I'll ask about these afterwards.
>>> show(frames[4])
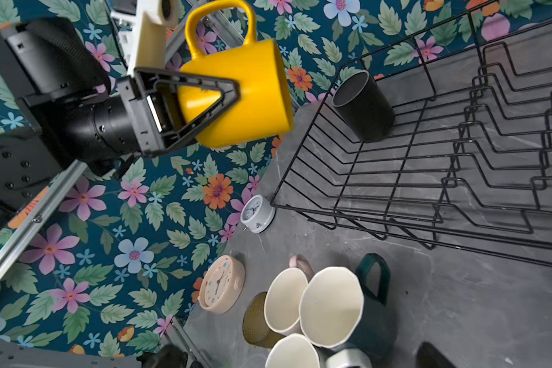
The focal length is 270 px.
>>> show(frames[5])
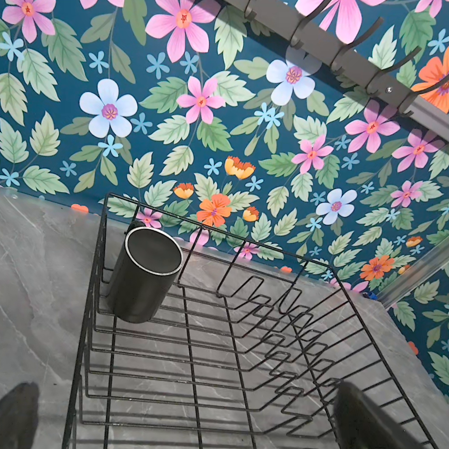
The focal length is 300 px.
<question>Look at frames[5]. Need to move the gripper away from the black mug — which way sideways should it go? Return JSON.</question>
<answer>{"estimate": "right"}</answer>
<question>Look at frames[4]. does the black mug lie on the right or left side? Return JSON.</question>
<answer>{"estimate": "right"}</answer>
